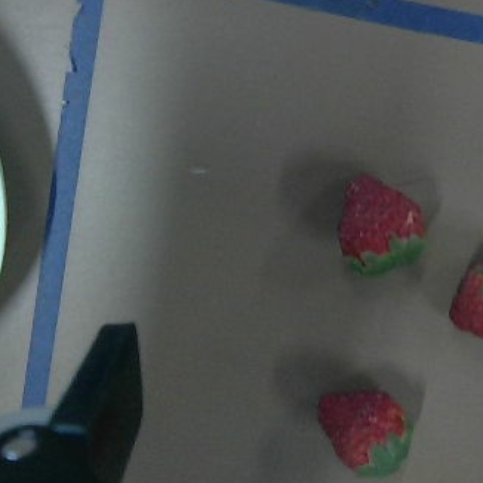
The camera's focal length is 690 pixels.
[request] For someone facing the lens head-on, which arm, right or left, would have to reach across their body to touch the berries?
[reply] Right.
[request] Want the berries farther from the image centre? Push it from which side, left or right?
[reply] Left.
